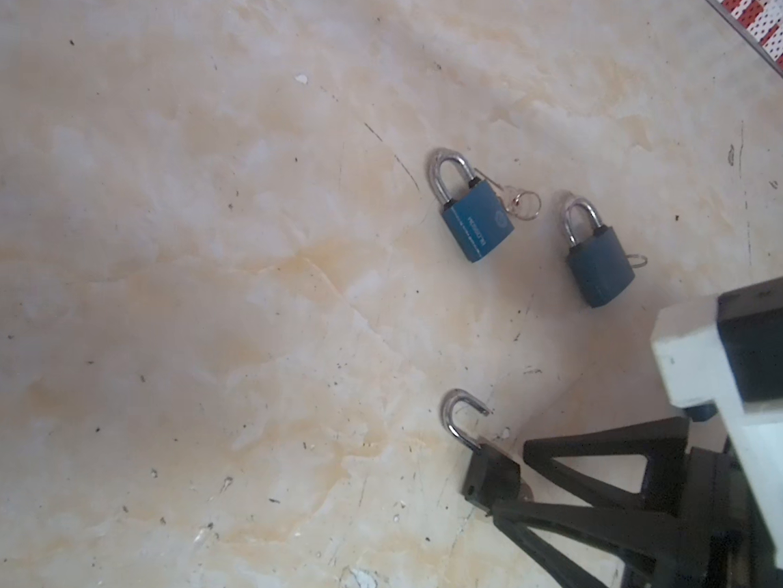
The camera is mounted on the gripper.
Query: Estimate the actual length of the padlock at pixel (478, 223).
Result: around 0.066 metres
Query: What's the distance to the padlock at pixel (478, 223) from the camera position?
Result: around 0.273 metres
